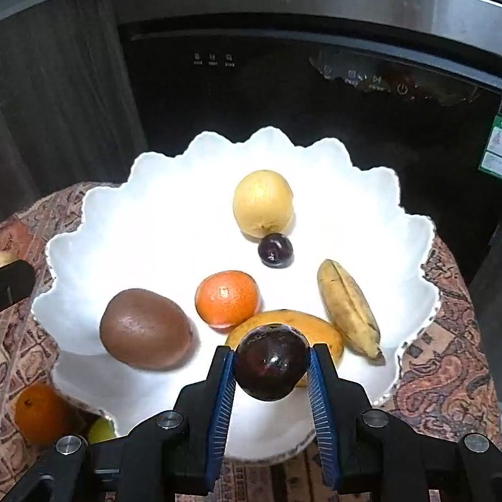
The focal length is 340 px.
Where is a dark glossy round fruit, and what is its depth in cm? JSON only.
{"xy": [272, 354], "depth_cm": 10.9}
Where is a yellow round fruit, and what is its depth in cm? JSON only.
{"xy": [263, 194], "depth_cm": 26.9}
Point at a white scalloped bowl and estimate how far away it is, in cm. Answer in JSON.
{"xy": [159, 232], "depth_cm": 30.0}
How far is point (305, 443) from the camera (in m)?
0.143
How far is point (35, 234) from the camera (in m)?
0.347
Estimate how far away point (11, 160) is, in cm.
40.6
